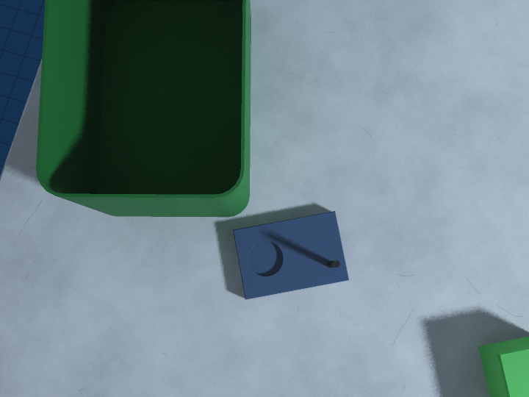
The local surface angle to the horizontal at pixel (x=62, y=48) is 90 deg.
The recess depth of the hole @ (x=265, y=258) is 0.3 cm.
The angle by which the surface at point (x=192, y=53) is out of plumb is 90 deg.
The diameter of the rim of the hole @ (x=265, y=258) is 2.3 cm.
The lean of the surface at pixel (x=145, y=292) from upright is 90 deg.
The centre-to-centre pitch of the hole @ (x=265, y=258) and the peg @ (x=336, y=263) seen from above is 4.2 cm.
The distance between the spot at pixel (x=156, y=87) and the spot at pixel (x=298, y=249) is 14.7 cm.
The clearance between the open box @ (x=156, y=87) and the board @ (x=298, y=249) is 1.0 cm.
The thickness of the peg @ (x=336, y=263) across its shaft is 0.4 cm.
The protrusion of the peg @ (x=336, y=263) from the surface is 3.1 cm.
